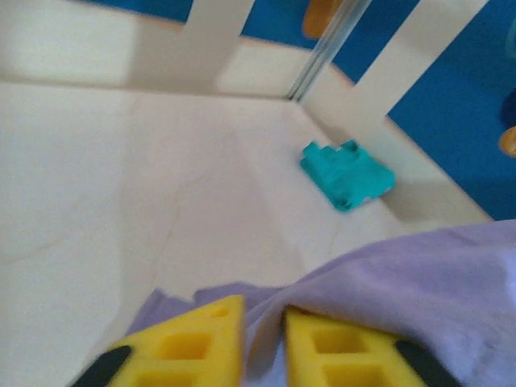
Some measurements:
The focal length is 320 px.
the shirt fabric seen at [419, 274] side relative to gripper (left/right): Right.
